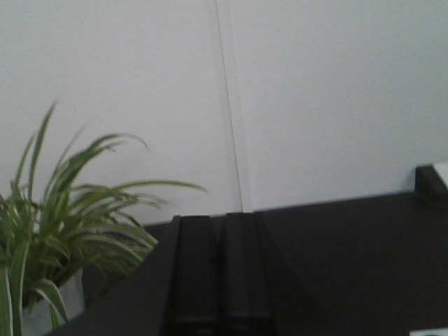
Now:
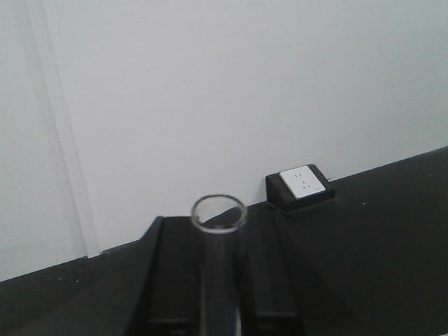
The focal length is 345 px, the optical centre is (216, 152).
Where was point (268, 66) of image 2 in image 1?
[431, 54]
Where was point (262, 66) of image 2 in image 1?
[425, 54]
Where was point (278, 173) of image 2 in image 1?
[430, 164]
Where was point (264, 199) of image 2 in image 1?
[412, 189]
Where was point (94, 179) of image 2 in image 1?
[253, 151]
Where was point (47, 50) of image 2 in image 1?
[230, 43]
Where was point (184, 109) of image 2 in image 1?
[337, 95]
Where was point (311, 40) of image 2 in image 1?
out of view
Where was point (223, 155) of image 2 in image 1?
[372, 140]
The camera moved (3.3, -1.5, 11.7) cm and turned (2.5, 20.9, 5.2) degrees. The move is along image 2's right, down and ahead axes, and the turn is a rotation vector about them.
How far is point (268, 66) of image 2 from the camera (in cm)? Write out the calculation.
Match in image 1: (431, 54)
Lens distortion: small
Corrected for the turn = (431, 54) rotated by (-2.5, -20.9, -5.2) degrees = (275, 71)
Shift in x = 275 - 268 = 7 px, too small to triangulate
Depth by eye ~ 80.9 cm
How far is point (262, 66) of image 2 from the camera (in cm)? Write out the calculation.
Match in image 1: (425, 54)
Lens distortion: small
Corrected for the turn = (425, 54) rotated by (-2.5, -20.9, -5.2) degrees = (270, 71)
Shift in x = 270 - 262 = 8 px, too small to triangulate
Depth by eye ~ 80.4 cm
